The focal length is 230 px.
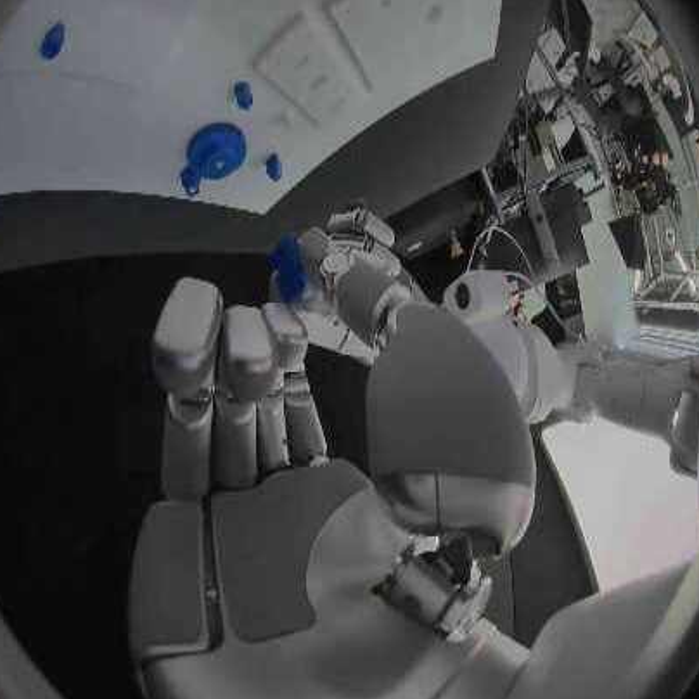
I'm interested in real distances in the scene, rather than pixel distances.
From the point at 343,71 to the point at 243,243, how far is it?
1.153ft

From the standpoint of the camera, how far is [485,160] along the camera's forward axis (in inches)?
18.70

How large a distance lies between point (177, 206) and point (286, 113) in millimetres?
172

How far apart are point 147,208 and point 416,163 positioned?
0.468 m

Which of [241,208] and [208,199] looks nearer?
[208,199]

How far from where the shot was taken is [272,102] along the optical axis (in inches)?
6.25

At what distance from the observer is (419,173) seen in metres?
0.455

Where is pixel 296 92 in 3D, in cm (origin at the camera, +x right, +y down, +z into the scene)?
(-4.4, -18.5, 15.4)

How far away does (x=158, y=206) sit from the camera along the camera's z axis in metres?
0.199

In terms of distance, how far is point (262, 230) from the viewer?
42.2 cm

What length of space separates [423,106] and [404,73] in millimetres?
85

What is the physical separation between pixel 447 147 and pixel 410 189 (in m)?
0.163

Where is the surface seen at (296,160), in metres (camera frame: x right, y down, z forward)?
(-0.066, -0.198, 0.258)

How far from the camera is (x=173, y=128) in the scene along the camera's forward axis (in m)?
0.125

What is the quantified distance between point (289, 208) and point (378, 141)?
0.616 ft

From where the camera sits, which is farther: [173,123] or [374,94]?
[374,94]

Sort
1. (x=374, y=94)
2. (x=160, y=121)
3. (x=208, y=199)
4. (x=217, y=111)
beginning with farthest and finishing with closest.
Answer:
(x=208, y=199), (x=374, y=94), (x=217, y=111), (x=160, y=121)

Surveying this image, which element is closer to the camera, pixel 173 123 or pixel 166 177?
pixel 173 123

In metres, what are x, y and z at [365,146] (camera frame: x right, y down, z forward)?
(0.029, -0.243, 0.296)

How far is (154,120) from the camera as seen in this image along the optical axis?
0.106 meters

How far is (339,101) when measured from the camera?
186mm

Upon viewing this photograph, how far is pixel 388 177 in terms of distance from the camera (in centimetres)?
42.5

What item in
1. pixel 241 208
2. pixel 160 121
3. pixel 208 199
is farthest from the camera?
pixel 241 208
